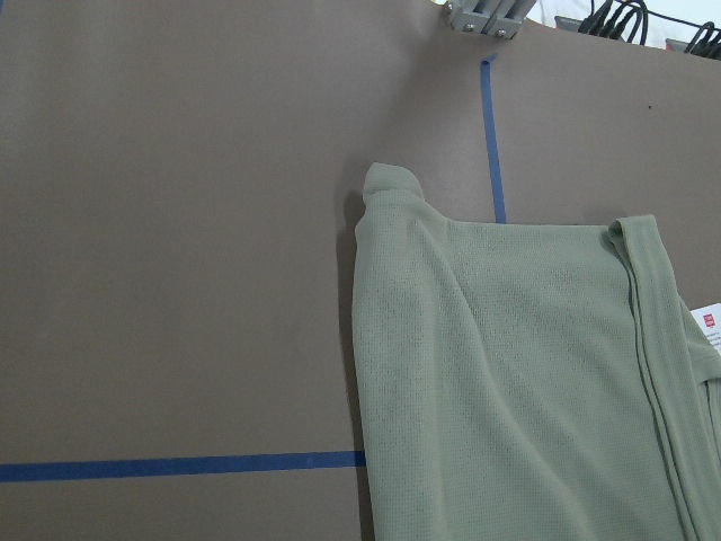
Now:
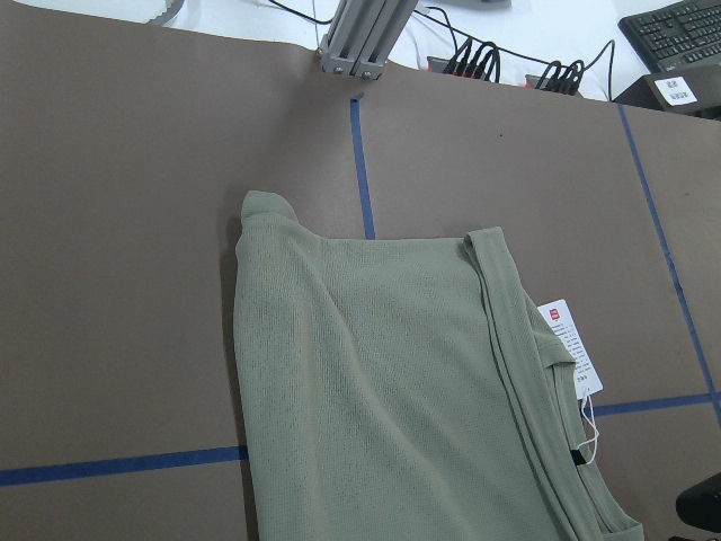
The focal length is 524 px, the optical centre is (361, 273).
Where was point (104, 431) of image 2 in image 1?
[214, 425]
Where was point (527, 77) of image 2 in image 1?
[668, 41]
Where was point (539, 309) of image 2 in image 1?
[692, 313]
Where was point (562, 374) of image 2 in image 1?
[717, 392]
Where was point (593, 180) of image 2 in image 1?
out of view
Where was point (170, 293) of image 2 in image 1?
[285, 275]
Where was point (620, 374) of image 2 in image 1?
out of view
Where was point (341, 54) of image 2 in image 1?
[476, 9]
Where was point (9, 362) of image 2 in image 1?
[118, 343]
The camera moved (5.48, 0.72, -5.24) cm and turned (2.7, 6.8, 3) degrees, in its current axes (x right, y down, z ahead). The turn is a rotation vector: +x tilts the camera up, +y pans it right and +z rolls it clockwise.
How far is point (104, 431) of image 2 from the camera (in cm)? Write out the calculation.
In image 1: (214, 425)
Lens distortion: small
Corrected for the turn = (214, 425) rotated by (-2.7, -6.8, -3) degrees = (151, 469)
Parallax in x = 151 - 104 = 47 px
Pixels from centre = 151 - 361 = -210 px
Depth = (focal length * move right - pixels from centre * move ahead) / parallax = (524 * 5.48 - (-210) * (-5.24)) / 47 = (2871.52 - 1100.4) / 47 = 1771.12 / 47 = 37.7 cm
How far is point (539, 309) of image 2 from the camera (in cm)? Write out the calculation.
In image 1: (692, 313)
Lens distortion: small
Corrected for the turn = (692, 313) rotated by (-2.7, -6.8, -3) degrees = (614, 320)
Parallax in x = 614 - 539 = 75 px
Pixels from centre = 614 - 361 = 253 px
Depth = (focal length * move right - pixels from centre * move ahead) / parallax = (524 * 5.48 - 253 * (-5.24)) / 75 = (2871.52 - (-1325.72)) / 75 = 4197.24 / 75 = 56.0 cm
